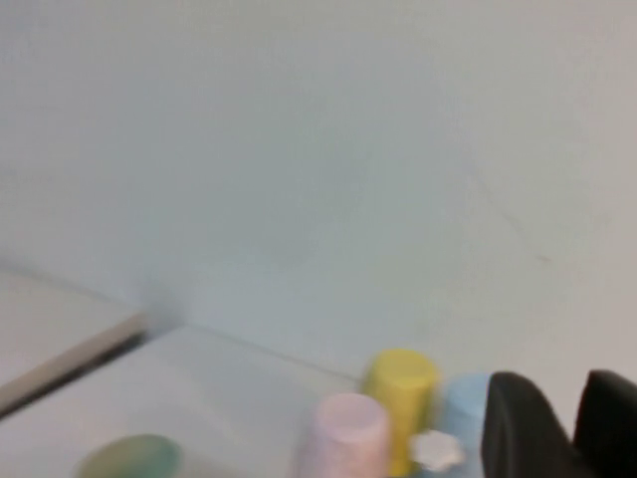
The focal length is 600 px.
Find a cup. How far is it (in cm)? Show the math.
Pixel: (130, 459)
Edge pixels: (87, 456), (180, 456)
Span in pixels = 180 − 87 = 93 px
Physical span ≈ 7.5 cm
Distance = focal length × physical span ÷ span in pixels = 600 × 7.5 ÷ 93 = 48.4 cm
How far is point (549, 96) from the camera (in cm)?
49.5
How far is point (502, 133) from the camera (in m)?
0.53
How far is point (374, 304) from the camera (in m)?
0.66
